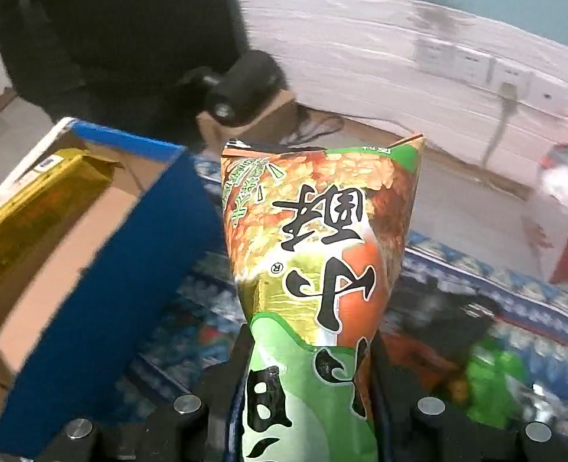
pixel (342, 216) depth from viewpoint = 9.8 centimetres
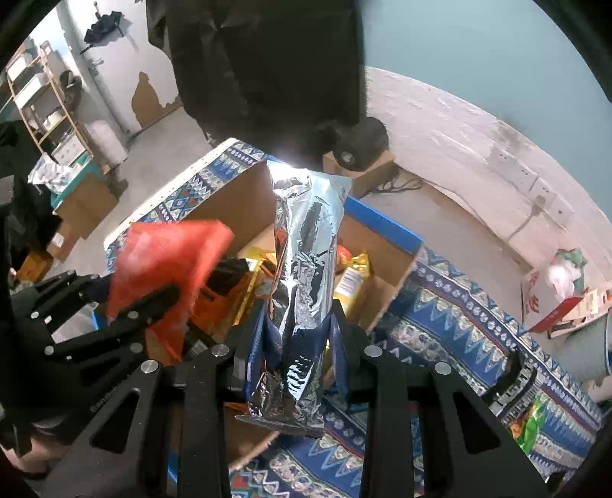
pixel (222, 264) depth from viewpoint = 22.9 centimetres
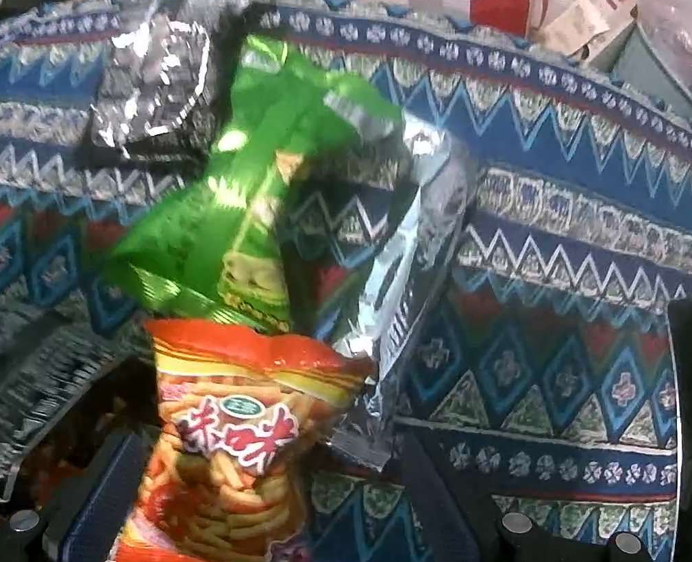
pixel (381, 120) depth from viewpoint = 17.7 centimetres
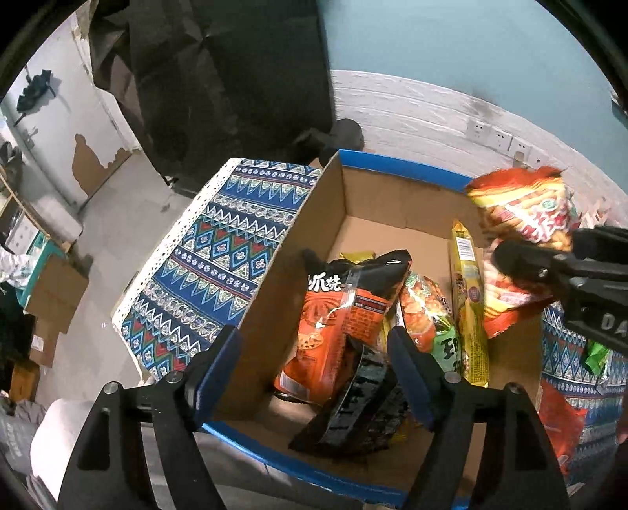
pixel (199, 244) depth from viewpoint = 35.2 centimetres
